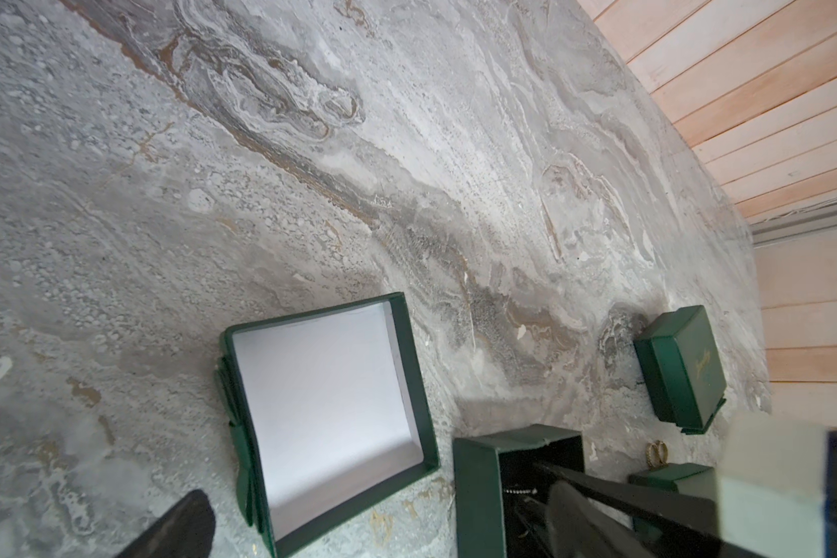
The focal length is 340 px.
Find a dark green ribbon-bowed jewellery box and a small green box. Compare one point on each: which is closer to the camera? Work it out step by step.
Dark green ribbon-bowed jewellery box: at (316, 375), depth ≈ 16.3 cm
Small green box: at (676, 347), depth ≈ 29.6 cm
Comparison: 16.3 < 29.6
Closer: dark green ribbon-bowed jewellery box
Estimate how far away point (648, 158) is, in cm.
40.8
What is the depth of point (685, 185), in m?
0.462
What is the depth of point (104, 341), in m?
0.124
